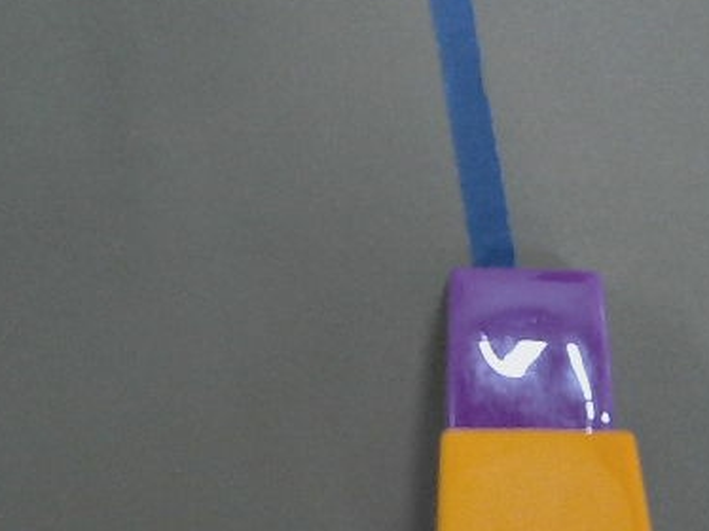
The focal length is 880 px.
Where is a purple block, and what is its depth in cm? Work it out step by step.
Location: (529, 365)
Opposite edges: (448, 348), (607, 348)
Size in the image = 607 - 448 = 159 px
True size ≈ 3.2 cm
Depth = focal length * true size / size in the image = 880 * 3.2 / 159 = 17.7 cm
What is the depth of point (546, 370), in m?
0.172
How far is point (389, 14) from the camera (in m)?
0.208
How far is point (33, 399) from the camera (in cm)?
19.1
